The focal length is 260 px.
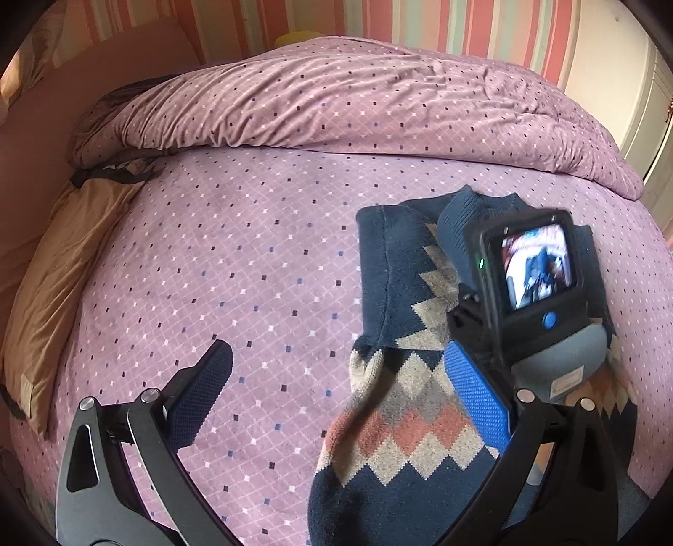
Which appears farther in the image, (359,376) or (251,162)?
(251,162)

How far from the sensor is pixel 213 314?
33.6cm

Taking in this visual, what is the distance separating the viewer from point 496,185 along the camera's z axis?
1.479 ft

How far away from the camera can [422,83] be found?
0.46m

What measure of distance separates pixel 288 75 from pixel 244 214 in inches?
13.28

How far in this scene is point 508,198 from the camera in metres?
0.41

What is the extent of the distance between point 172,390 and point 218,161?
0.60 m

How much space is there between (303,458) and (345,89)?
62.4 cm

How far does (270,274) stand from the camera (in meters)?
0.37

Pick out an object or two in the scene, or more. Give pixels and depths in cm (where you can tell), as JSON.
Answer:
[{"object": "lilac bedsheet", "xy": [252, 261], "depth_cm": 38.2}, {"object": "tan pillow", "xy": [71, 261]}, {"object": "sweater", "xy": [403, 420], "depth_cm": 23.7}]

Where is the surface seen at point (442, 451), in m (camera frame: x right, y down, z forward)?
(0.112, 0.191, 0.207)

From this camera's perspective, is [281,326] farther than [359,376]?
Yes

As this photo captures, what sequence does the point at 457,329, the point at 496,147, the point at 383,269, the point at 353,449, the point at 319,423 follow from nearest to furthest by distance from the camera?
the point at 457,329
the point at 353,449
the point at 319,423
the point at 383,269
the point at 496,147

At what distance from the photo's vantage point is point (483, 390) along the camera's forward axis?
74 millimetres

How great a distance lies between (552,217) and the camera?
0.13 meters

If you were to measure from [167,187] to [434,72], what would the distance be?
0.72 meters

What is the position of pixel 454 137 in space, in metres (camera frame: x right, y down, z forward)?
(0.244, -0.273, 0.450)

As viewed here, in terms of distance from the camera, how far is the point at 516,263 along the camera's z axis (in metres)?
0.13
